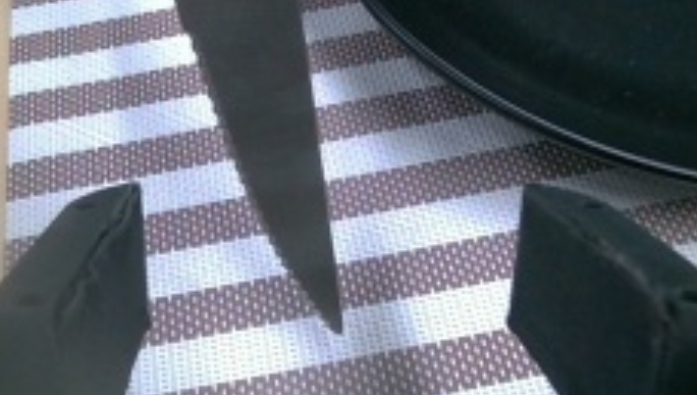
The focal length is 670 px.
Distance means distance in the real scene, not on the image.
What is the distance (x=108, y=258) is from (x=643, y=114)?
0.436ft

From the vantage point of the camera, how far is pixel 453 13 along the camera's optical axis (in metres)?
0.179

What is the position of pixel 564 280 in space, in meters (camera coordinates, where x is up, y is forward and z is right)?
(-0.011, 0.090, 0.028)

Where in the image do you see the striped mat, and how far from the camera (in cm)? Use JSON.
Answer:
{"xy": [132, 130], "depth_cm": 17.7}

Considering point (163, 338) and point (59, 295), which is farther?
point (163, 338)

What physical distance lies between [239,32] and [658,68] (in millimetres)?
123

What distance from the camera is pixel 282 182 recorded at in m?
0.120

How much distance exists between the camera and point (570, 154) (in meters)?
0.177

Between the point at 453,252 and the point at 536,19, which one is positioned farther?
the point at 536,19

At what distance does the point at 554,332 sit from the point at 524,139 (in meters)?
0.093

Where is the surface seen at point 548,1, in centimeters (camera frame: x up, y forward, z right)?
(5.4, 18.9, 5.5)

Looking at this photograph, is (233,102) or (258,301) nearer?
(233,102)

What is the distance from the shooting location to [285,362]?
150 mm

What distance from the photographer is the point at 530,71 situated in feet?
0.561

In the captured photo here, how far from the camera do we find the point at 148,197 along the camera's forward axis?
16.8 centimetres

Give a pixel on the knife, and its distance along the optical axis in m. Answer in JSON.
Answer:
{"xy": [246, 53], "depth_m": 0.106}

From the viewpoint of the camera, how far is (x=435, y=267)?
16.1 cm

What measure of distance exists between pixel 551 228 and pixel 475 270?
70 mm

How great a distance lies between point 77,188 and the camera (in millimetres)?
169
